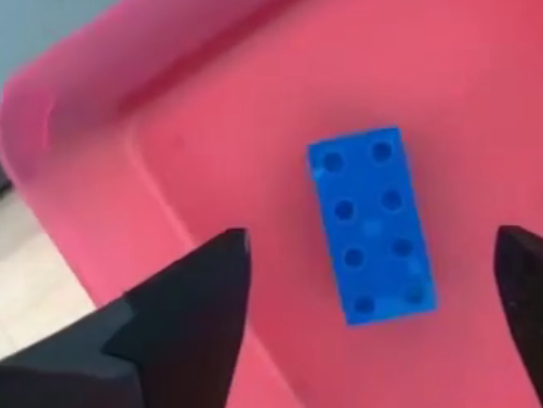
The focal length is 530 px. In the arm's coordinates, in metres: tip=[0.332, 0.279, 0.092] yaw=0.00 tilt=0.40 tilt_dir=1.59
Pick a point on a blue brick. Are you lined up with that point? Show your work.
Blue brick: pixel (372, 222)
Going straight down, the gripper lands at: (357, 235)
Offset right in the image ≈ 0.005 m
Offset up in the image ≈ 0.004 m
Image right, in the arm's axes = (cos(yaw), sin(yaw)) = (cos(0.00), sin(0.00)) = (1.000, 0.000)
Image up, in the arm's axes = (-sin(yaw), cos(yaw)) = (0.000, 1.000)
Move = offset right × image right + offset up × image up = 0.005 × (1.000, 0.000) + 0.004 × (0.000, 1.000) = (0.005, 0.004) m
Goal = tip + move = (0.332, 0.279) + (0.005, 0.004) = (0.337, 0.283) m
Distance to move = √(0.005² + 0.004²) = 0.006 m
Lined up (within 0.02 m)? 0.006 < 0.02, so yes
